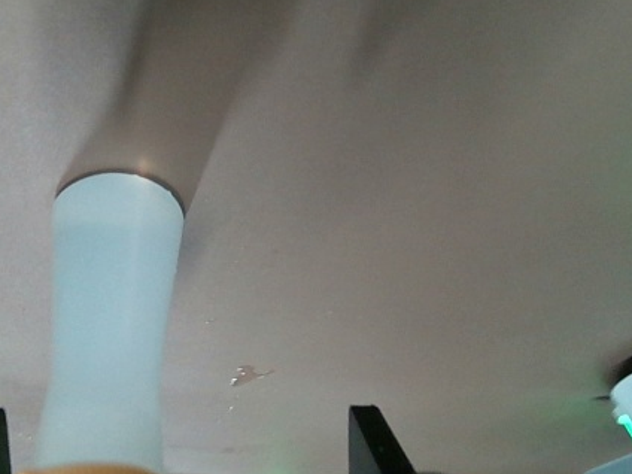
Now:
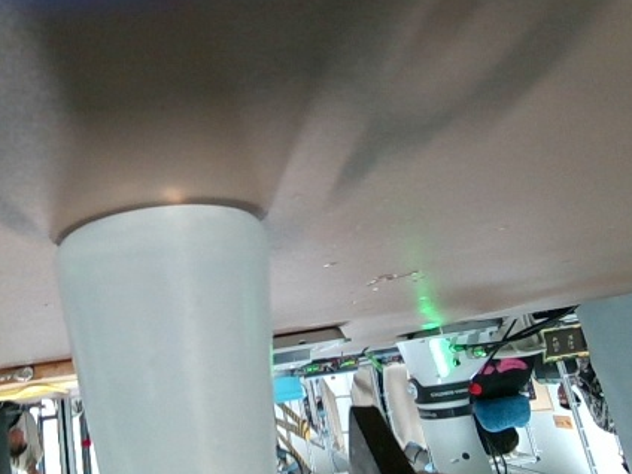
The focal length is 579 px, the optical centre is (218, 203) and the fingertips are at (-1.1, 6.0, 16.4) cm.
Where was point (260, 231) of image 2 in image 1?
[181, 223]
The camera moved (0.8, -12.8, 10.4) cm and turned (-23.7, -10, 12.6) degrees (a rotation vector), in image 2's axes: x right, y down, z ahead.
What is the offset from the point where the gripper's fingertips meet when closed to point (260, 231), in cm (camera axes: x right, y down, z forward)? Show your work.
Same point in image 1: (181, 223)
Lens distortion: small
Corrected for the turn = (181, 223) rotated by (23.7, 10, -12.6) degrees = (262, -30)
Parallax in y = -30 - 231 = -261 px
Pixels from centre = -30 - 203 = -233 px
Depth = (focal length * move down - pixels from centre * move ahead) / parallax = (579 * (-12.8) - (-233) * 10.4) / (-261) = (-7411.2 - (-2423.2)) / (-261) = -4988 / (-261) = 19.1 cm
Right of the camera = (x - centre x) * depth / focal length = (260 - 218) * 19.1 / 579 = 1.4 cm
Down from the camera = (y - centre y) * depth / focal length = (231 - 203) * 19.1 / 579 = 0.9 cm
From the fingertips = (right, down, depth) - fingertips = (1.4, 0.9, 19.1) - (-1.1, 6.0, 16.4) = (2.5, -5.1, 2.7) cm
Would the fingertips close on that exact spot? no
